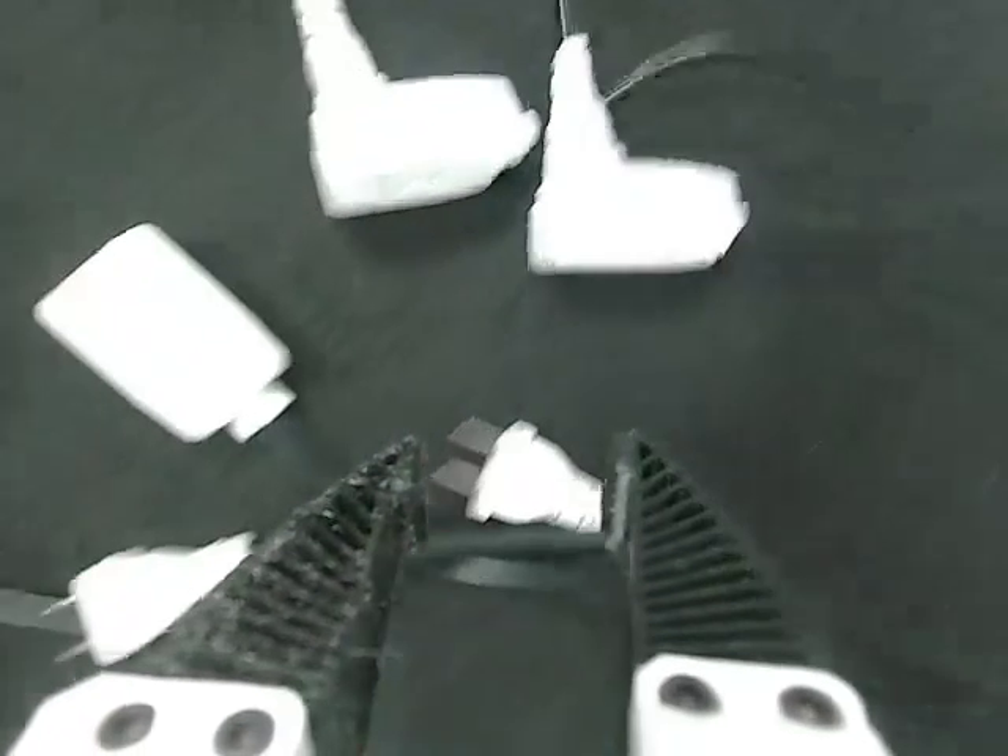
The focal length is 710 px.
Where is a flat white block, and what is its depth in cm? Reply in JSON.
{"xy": [164, 331], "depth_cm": 17.8}
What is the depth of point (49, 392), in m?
0.19
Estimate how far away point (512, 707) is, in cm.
20.4
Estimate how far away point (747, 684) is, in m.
0.08
